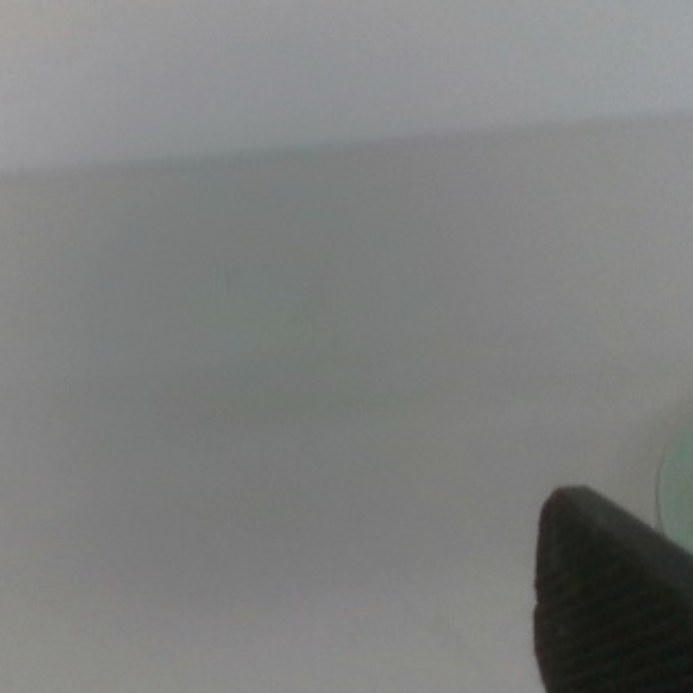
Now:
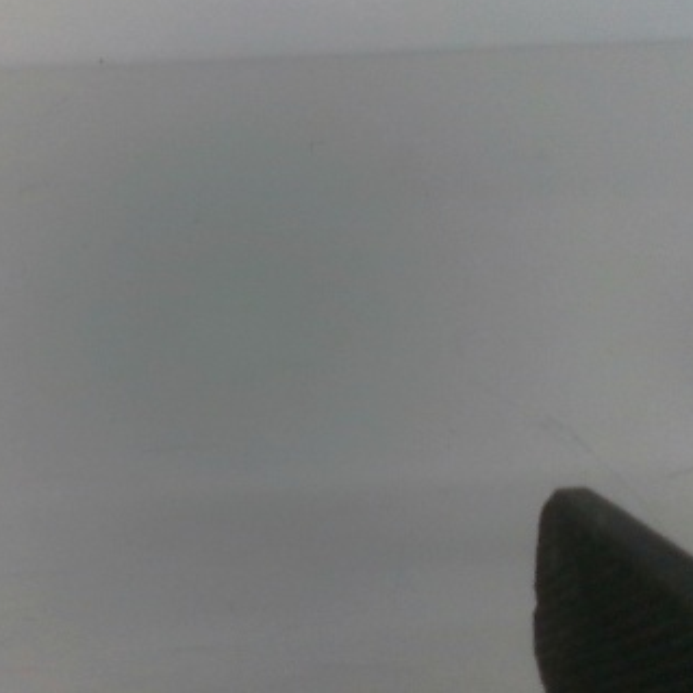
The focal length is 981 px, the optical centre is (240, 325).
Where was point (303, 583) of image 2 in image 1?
out of view
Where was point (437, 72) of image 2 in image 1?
[344, 181]
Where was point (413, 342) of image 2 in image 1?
[320, 532]
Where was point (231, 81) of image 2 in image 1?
[148, 198]
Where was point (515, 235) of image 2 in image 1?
[412, 395]
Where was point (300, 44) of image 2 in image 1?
[213, 152]
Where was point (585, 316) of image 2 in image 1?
[471, 493]
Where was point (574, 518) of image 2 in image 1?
on the gripper
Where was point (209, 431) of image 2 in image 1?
[138, 652]
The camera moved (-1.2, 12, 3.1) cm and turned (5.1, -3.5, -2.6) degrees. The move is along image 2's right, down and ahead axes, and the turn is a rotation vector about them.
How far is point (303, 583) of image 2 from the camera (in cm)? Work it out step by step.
In image 1: out of view, so can't triangulate
Depth by eye ≈ 28.1 cm
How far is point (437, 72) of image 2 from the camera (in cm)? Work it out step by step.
In image 1: (344, 181)
Lens distortion: small
Corrected for the turn = (344, 181) rotated by (-5.1, 3.5, 2.6) degrees = (408, 275)
Parallax in y = 275 − 72 = 203 px
Pixels from centre = 275 − 325 = -50 px
Depth = (focal length × move down − pixels from centre × move ahead) / parallax = (981 × 12 − (-50) × 3.1) / 203 = (11772 − (-155)) / 203 = 11927 / 203 = 58.8 cm
